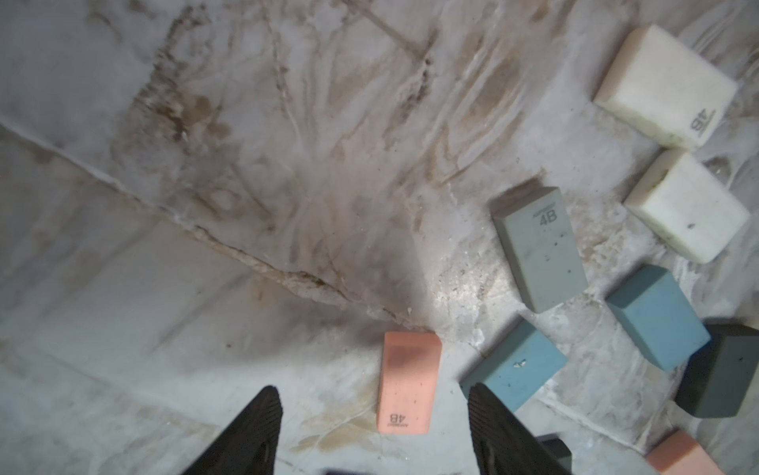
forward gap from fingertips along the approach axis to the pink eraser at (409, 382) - 2 cm.
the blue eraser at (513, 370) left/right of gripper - Right.
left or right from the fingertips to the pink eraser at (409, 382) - Right.
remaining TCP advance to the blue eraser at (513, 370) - 2 cm.
